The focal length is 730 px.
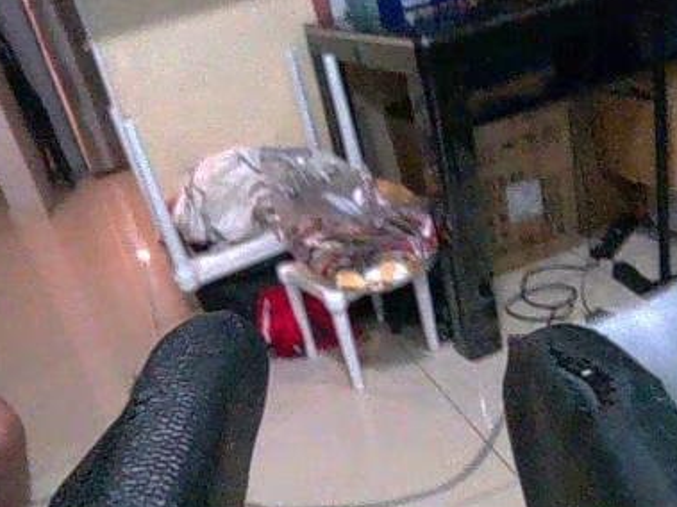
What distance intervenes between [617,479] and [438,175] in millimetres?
1355

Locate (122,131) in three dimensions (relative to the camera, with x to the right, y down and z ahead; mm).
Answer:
(-464, -261, 1585)

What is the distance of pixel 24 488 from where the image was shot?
0.959m

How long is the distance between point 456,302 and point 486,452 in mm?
338

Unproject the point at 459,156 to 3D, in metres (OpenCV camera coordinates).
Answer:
(0.227, -0.180, 1.387)

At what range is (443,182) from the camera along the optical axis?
4.600ft

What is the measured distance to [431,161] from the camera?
1.406 metres

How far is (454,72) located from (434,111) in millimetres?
75

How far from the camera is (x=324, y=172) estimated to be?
1536mm

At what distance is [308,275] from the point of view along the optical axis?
59.82 inches

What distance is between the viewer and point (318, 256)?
1.431 m

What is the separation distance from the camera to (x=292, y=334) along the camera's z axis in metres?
1.657

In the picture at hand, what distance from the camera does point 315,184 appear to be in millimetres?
1412

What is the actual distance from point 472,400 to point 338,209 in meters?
0.459

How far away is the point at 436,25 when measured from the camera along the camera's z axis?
1.366m

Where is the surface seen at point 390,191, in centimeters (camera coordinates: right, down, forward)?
(10.5, -12.2, 148.9)
